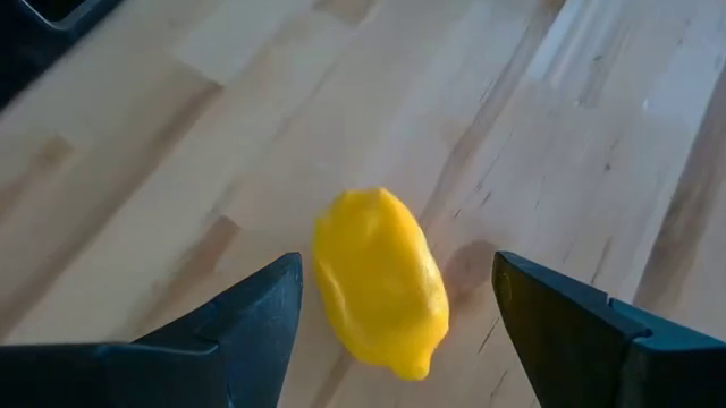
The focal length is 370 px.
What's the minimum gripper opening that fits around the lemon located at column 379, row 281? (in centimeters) 3.9 cm
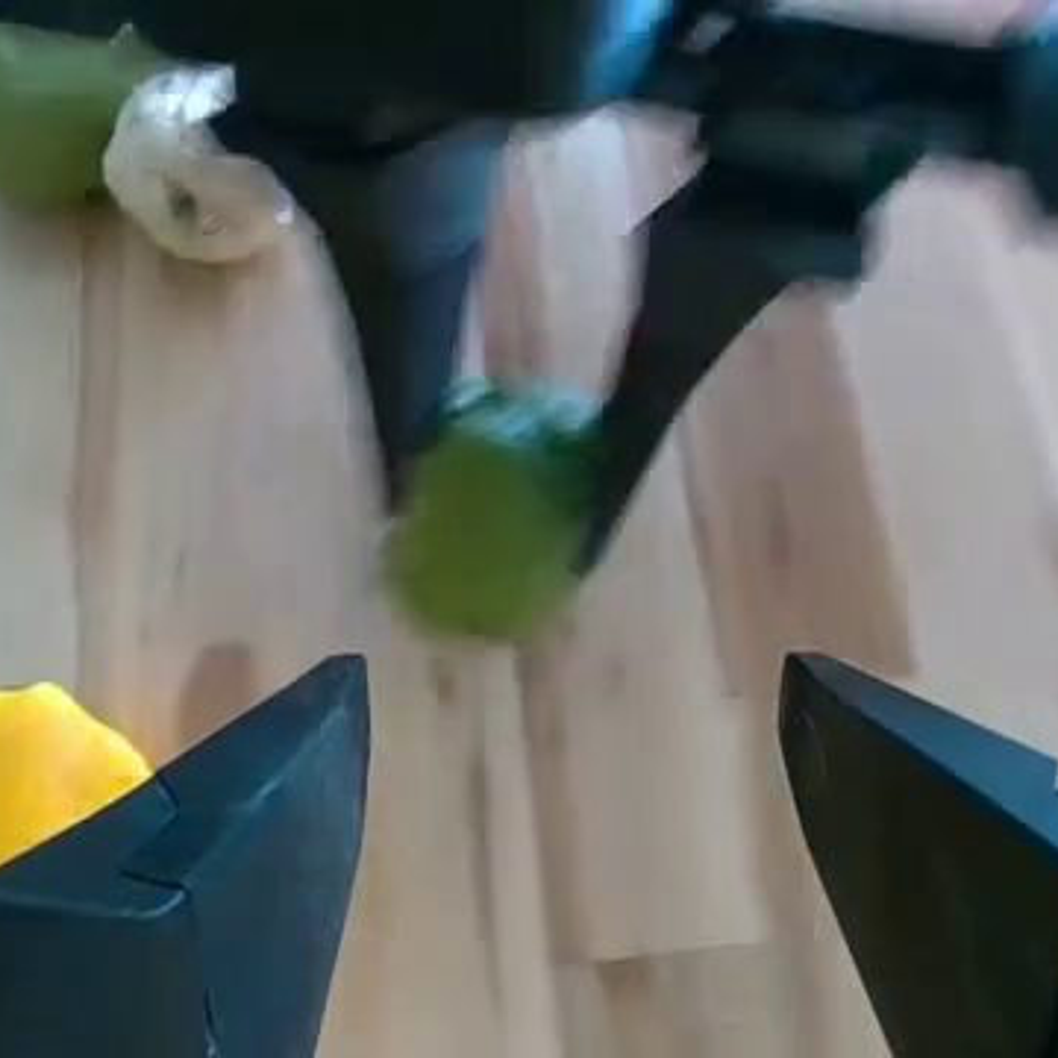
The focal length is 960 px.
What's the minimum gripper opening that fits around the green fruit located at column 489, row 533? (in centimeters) 3.1 cm
